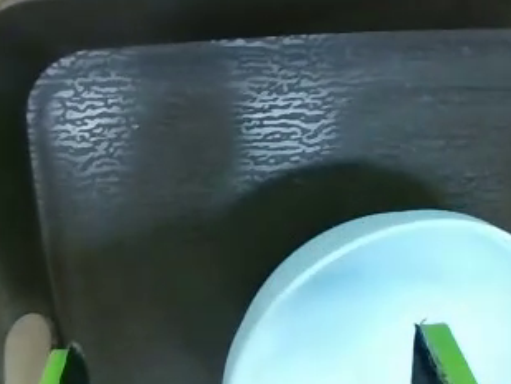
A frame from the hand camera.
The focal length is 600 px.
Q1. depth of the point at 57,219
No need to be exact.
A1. Roughly 19 cm from the viewpoint.

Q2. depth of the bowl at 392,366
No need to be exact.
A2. Roughly 17 cm from the viewpoint.

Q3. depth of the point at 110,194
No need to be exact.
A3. Roughly 19 cm from the viewpoint.

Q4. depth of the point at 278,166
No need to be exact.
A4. Roughly 20 cm from the viewpoint.

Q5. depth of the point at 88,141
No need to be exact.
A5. Roughly 19 cm from the viewpoint.

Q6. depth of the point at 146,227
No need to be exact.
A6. Roughly 20 cm from the viewpoint.

